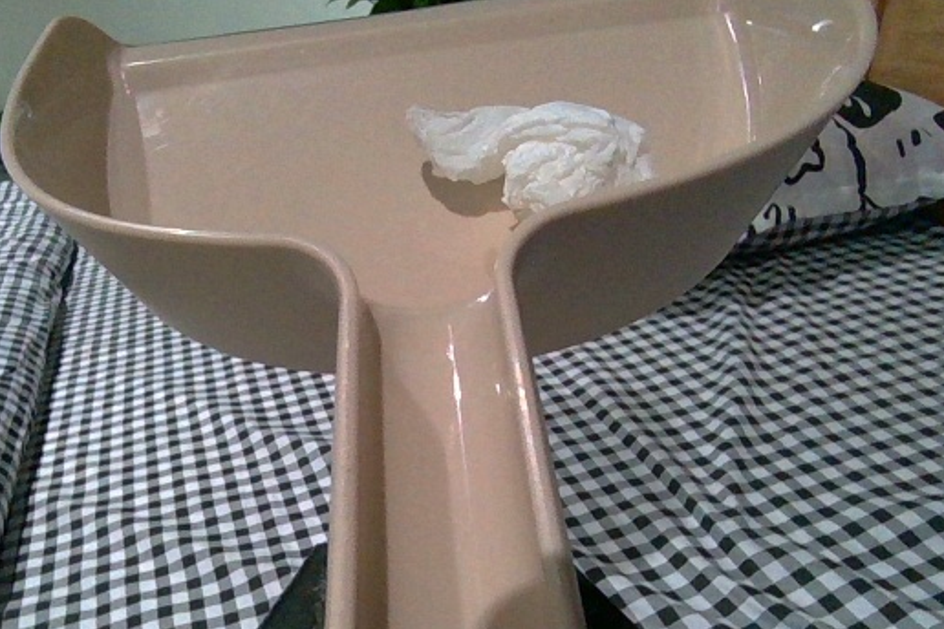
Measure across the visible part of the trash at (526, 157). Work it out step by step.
Real size ≈ 6.1 cm
Opposite edges: (428, 162), (646, 153)
Size in the image = √((646 - 428)² + (162 - 153)²) = 218 px
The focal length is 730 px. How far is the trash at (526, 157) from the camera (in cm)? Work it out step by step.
Distance = focal length · real size / size in the image = 730 · 6.1 / 218 = 20.4 cm
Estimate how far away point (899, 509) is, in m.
0.478
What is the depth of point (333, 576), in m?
0.078
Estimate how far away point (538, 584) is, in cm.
7.9
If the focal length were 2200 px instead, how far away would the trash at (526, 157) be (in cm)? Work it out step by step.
Distance = focal length · real size / size in the image = 2200 · 6.1 / 218 = 61.6 cm
